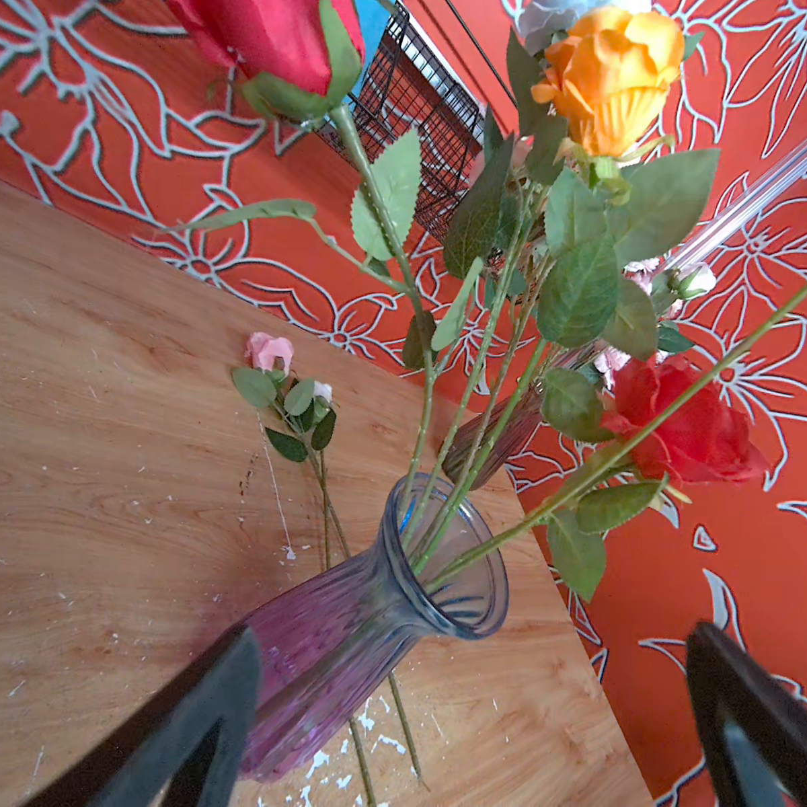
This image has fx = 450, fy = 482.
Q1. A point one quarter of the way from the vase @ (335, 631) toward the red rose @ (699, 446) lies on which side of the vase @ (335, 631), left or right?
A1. Right

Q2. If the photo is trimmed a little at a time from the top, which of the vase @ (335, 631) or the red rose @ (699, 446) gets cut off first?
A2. The red rose

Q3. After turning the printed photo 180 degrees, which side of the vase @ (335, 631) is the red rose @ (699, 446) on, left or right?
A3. Left

